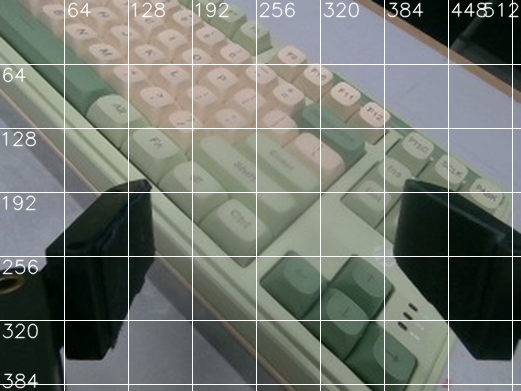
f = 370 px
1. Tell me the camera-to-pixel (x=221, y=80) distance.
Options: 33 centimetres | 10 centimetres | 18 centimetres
18 centimetres
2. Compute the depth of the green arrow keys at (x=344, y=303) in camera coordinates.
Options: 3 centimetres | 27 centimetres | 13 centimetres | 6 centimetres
13 centimetres
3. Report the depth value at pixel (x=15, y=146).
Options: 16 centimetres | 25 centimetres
16 centimetres
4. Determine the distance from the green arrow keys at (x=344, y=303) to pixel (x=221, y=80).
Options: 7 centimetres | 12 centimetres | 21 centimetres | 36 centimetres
12 centimetres
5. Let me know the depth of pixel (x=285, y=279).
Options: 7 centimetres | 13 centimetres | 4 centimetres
13 centimetres
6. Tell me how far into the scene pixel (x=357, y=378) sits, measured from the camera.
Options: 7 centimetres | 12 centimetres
12 centimetres
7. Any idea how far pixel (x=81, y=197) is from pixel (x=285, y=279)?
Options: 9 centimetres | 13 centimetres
9 centimetres
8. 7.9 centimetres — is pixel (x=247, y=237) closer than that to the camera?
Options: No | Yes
No
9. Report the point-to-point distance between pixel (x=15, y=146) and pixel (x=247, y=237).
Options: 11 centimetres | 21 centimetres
11 centimetres
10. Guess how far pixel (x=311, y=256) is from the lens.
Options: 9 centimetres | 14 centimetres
14 centimetres
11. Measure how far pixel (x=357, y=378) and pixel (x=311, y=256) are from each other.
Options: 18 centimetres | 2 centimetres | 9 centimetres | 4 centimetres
4 centimetres
